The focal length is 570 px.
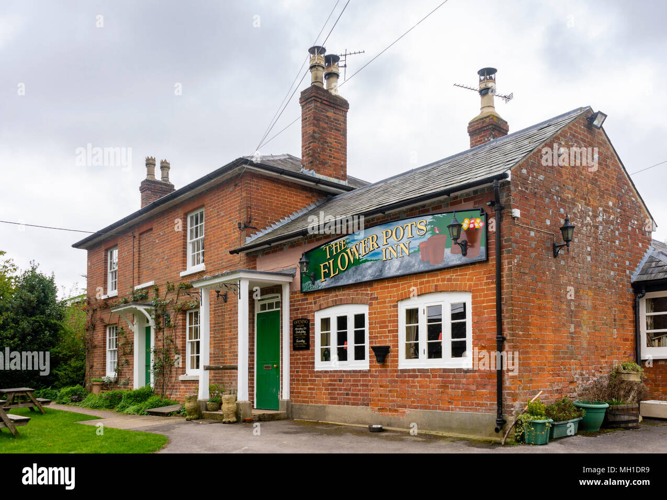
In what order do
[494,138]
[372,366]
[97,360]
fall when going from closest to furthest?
[372,366] < [494,138] < [97,360]

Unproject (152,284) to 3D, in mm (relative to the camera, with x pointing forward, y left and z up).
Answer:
(18290, 5796, -1114)

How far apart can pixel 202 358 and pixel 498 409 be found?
302 inches

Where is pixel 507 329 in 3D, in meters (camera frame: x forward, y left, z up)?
(8.89, -2.71, -1.24)

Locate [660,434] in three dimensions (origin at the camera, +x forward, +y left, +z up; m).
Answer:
(9.40, -5.41, -3.05)

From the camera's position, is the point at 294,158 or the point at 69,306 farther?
the point at 69,306

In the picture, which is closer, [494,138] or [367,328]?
[367,328]

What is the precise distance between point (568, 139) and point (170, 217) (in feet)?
39.0

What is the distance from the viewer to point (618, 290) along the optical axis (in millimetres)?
11710

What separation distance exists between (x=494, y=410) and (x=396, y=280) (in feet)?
9.76

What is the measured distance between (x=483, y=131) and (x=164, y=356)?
1144cm

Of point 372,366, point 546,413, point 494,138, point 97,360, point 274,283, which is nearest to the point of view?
point 546,413

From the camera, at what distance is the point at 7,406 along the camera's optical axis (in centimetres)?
1328

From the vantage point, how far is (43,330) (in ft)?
72.4

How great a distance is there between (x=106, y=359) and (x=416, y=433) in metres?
15.1

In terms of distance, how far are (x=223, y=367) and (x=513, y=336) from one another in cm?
722

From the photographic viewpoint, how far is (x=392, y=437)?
9.56 m

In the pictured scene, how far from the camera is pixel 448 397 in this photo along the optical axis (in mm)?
9578

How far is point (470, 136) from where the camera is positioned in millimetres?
16765

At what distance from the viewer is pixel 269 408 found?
44.3 ft

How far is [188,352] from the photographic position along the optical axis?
16314 mm

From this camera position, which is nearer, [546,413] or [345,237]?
[546,413]

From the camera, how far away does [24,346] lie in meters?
21.5
